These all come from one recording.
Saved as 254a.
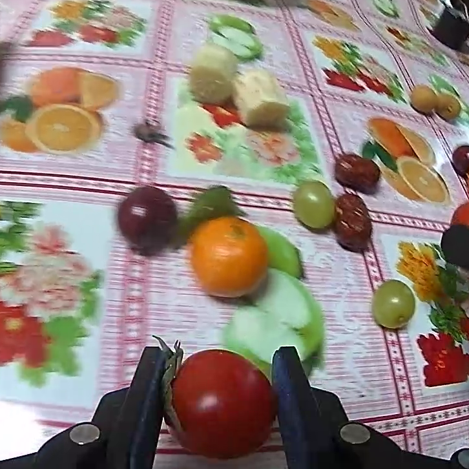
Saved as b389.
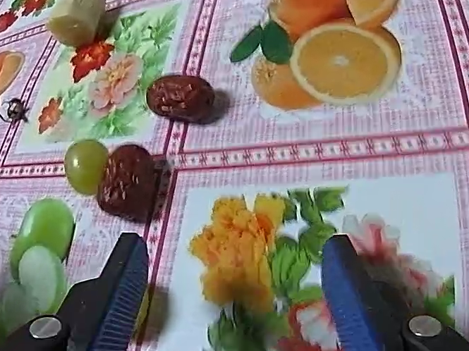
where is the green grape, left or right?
Left.
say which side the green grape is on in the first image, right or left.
Right.
